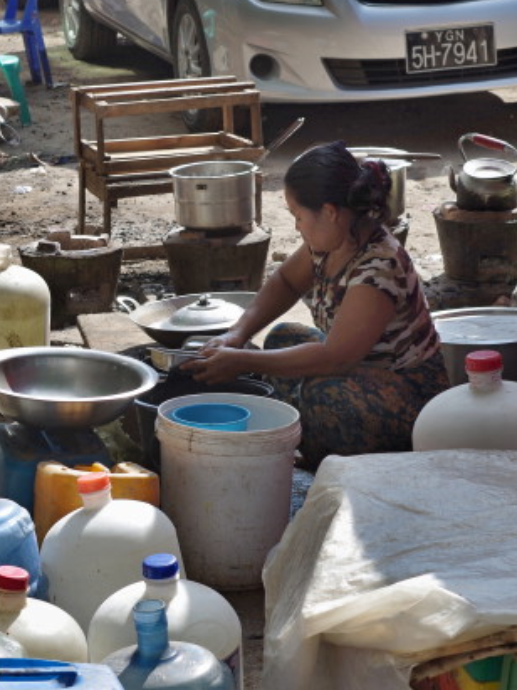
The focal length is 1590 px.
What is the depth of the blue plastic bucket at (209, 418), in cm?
469.5
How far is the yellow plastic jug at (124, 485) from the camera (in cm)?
439.8
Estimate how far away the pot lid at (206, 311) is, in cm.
556.2
